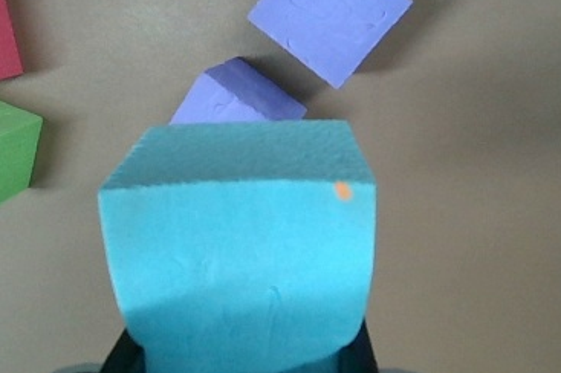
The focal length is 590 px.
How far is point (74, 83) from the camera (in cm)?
40.9
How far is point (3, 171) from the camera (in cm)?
39.8
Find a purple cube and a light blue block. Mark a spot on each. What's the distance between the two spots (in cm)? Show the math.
Purple cube: at (330, 5), depth ≈ 30.2 cm
Light blue block: at (239, 227), depth ≈ 12.4 cm
Difference in the image plane ≈ 9.1 cm
Depth difference = 30.2 − 12.4 = 17.8 cm
Distance = √(difference in the image plane² + depth difference²) = √(9.1² + 17.8²) = 20.0 cm
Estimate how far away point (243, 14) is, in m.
0.373
